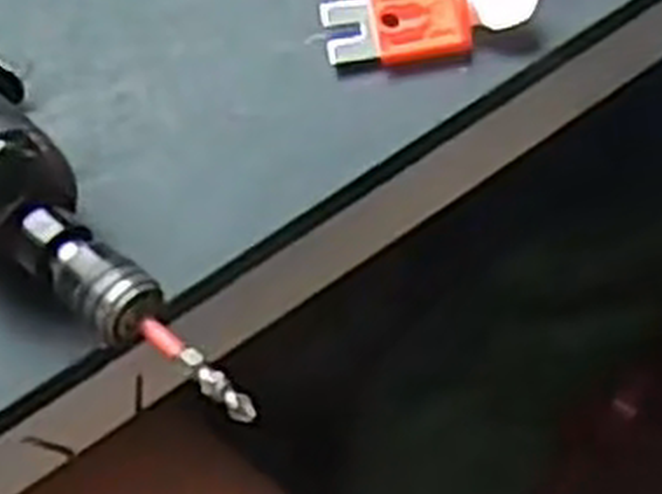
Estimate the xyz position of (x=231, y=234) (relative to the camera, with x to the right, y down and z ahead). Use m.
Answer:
(-0.027, -0.003, 0.339)

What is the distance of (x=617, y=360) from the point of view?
0.681 m

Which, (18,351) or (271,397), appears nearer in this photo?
(18,351)

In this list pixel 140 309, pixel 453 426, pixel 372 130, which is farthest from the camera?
pixel 453 426

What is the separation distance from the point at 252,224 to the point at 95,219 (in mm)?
43

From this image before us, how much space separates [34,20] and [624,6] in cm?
18.0

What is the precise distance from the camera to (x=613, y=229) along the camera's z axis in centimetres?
69.3

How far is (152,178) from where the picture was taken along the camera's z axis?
351 mm

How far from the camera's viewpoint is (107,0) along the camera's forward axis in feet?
1.266

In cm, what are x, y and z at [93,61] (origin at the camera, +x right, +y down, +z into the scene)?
(-7.1, -5.6, 37.4)

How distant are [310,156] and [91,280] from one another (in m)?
0.079

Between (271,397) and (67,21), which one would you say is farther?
(271,397)

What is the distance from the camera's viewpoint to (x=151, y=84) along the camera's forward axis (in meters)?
0.369

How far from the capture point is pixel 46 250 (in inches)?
12.20

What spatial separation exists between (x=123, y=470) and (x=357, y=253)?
0.322ft

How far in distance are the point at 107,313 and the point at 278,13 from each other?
0.408ft

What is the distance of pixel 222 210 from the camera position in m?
0.344

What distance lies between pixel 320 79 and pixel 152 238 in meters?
0.071

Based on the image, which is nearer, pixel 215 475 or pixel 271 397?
pixel 215 475

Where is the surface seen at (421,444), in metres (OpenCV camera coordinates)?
(0.049, 0.106, 0.656)

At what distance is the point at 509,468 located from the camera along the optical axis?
0.661 metres

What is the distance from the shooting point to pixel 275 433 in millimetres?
759

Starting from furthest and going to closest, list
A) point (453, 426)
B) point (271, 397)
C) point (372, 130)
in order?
point (271, 397)
point (453, 426)
point (372, 130)
